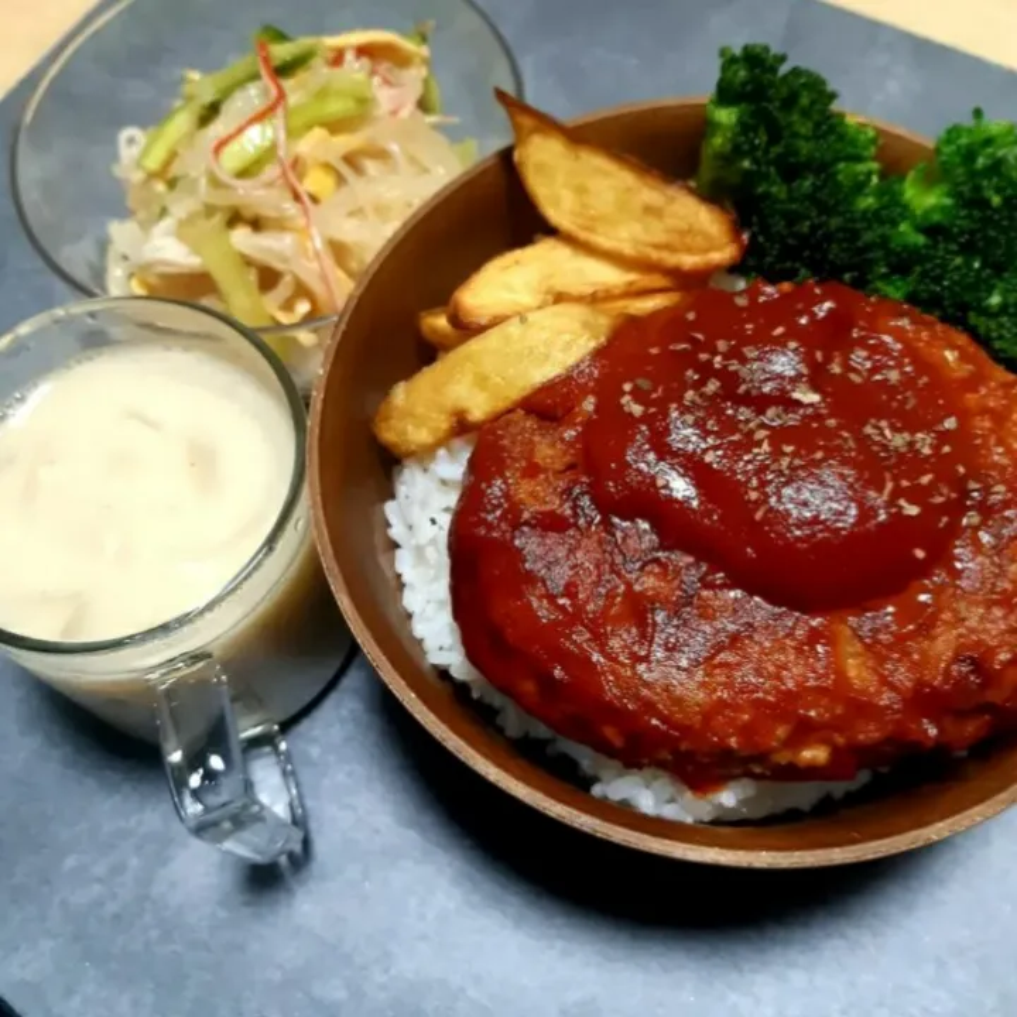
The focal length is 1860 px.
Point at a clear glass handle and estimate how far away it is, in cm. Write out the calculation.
Position in the image: (226, 767)
Edge pixels: (170, 667), (280, 860)
Apparent span = sqrt((280 - 170)^2 + (860 - 667)^2) = 222 px
Real span ≈ 4.9 cm
Depth = focal length * real span / apparent span = 1860 * 4.9 / 222 = 41.1 cm
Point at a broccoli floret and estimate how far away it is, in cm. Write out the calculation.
Position in the image: (795, 173)
Edge pixels: (725, 51), (858, 283)
Apparent span = sqrt((858 - 725)^2 + (283 - 51)^2) = 267 px
Real span ≈ 6.1 cm
Depth = focal length * real span / apparent span = 1860 * 6.1 / 267 = 42.5 cm
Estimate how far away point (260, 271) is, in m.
0.491
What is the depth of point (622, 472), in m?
0.381
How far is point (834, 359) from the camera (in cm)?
39.4
